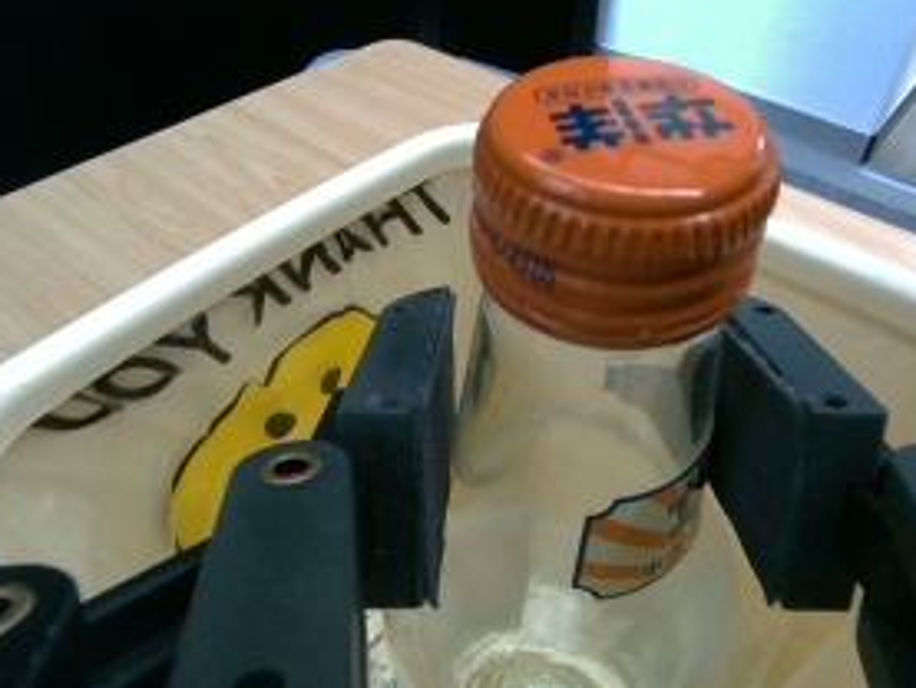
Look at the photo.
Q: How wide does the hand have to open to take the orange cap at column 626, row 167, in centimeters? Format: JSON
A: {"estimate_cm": 2.8}
